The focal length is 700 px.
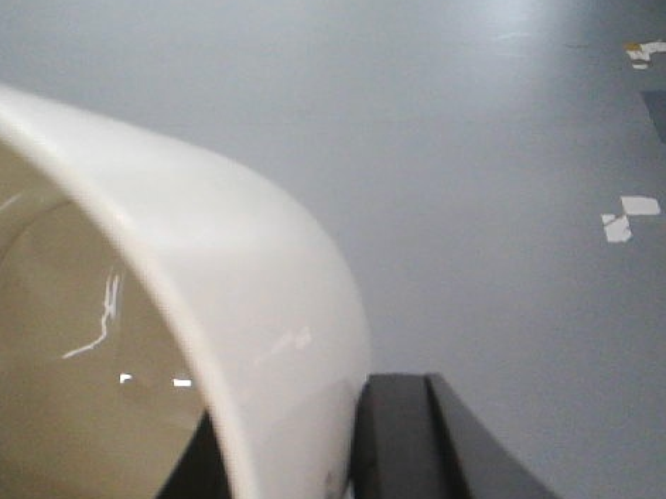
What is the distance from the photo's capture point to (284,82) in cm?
175.4

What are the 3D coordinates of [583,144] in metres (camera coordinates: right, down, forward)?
(0.533, -0.224, 1.507)

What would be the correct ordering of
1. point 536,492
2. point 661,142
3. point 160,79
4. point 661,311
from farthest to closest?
point 160,79, point 661,142, point 661,311, point 536,492

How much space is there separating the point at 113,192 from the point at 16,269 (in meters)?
0.104

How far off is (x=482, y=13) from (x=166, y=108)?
0.854 meters

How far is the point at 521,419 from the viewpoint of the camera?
3.727 feet

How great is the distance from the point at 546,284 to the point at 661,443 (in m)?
0.324

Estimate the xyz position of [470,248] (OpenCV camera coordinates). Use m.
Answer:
(0.266, -0.004, 1.365)

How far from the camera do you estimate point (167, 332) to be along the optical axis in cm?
17.3

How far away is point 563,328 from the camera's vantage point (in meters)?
1.231

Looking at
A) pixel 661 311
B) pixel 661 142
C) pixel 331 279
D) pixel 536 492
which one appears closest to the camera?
pixel 536 492

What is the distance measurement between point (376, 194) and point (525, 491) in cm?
140.2

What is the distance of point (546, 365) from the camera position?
46.84 inches

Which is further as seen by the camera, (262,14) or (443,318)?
(262,14)

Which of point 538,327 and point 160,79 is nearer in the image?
point 538,327

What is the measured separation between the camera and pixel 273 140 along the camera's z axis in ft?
5.321

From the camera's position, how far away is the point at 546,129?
1.550m

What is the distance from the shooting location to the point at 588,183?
143.7 centimetres

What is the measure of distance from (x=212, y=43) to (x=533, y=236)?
40.65 inches

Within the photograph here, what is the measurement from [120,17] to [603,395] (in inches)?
64.00

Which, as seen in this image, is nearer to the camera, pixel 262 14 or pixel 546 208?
pixel 546 208

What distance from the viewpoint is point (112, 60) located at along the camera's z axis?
1.889m

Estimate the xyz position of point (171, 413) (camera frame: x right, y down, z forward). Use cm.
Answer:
(-3.9, 4.0, 17.5)
